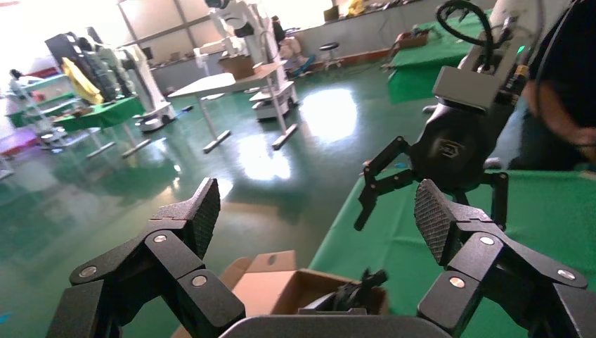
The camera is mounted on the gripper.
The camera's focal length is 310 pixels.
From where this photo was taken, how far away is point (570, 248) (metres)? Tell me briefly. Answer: Point (570, 248) lies at roughly 0.555 metres from the camera.
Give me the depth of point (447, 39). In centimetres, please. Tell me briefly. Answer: Looking through the camera, point (447, 39) is about 189.4 centimetres away.
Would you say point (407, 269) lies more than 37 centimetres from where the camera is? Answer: yes
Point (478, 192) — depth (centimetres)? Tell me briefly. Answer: Point (478, 192) lies at roughly 74.0 centimetres from the camera.
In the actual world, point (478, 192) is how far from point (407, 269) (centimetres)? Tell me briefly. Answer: The actual distance between point (478, 192) and point (407, 269) is close to 29.5 centimetres.
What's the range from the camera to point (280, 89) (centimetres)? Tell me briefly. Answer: Relative to the camera, point (280, 89) sits at a depth of 391.2 centimetres.
